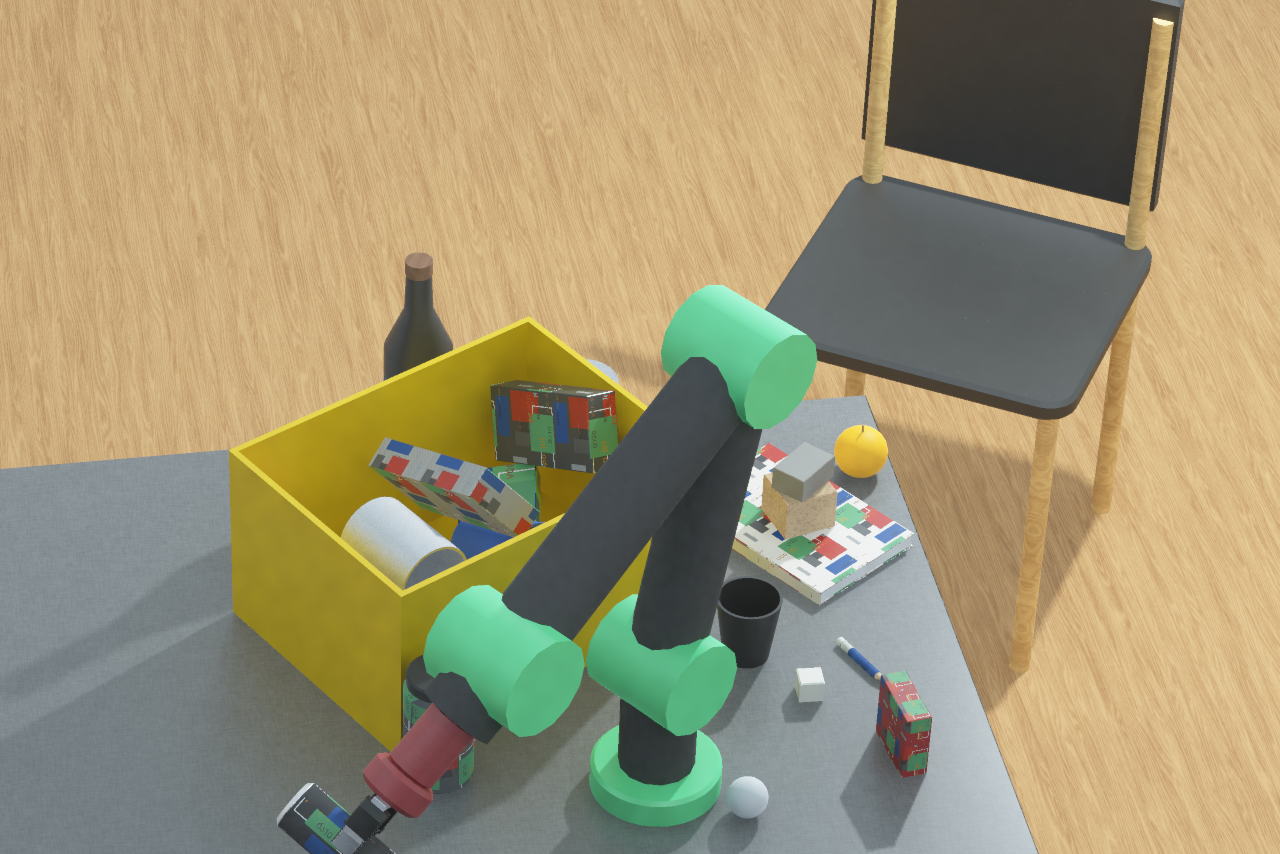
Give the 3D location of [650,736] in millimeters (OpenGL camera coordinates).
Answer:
(11, -313, -4392)

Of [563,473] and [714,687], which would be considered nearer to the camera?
[714,687]

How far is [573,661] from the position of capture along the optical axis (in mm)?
4089

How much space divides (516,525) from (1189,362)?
7.212 ft

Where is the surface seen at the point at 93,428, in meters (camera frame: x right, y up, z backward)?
(-0.788, -0.002, -6.270)

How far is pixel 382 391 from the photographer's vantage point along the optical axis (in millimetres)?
4646

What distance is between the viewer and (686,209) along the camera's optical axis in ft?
22.20

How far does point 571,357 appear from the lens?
470.2 centimetres

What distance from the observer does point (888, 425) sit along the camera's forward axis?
6344 mm

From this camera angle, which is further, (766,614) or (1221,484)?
(1221,484)

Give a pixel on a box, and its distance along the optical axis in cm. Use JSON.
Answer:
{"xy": [903, 724], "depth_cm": 447.0}

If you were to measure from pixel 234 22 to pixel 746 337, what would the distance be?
3125 mm

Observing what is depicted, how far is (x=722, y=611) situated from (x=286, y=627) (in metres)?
0.46

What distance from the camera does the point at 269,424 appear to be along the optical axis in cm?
629.2

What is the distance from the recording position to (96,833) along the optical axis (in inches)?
173.04

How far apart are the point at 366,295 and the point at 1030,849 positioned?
7.746 feet

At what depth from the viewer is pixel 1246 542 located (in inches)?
242.44
